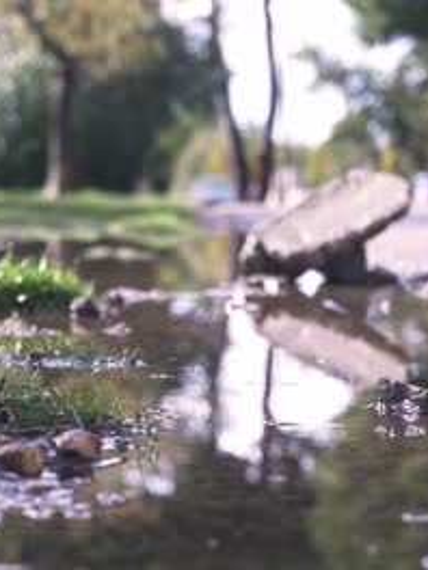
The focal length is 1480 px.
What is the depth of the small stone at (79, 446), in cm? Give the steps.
Endpoints: (52, 439), (100, 447)
Real size ≈ 16.7 cm
Size in the image = √((100 − 52)² + (447 − 439)²) = 49 px
Depth = focal length × real size ÷ size in the image = 1480 × 16.7 ÷ 49 = 504.4 cm
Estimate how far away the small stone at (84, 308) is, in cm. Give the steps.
Endpoints: (68, 310), (100, 310)
Real size ≈ 20.9 cm
Size in the image = 100 − 68 = 32 px
Depth = focal length × real size ÷ size in the image = 1480 × 20.9 ÷ 32 = 966.6 cm
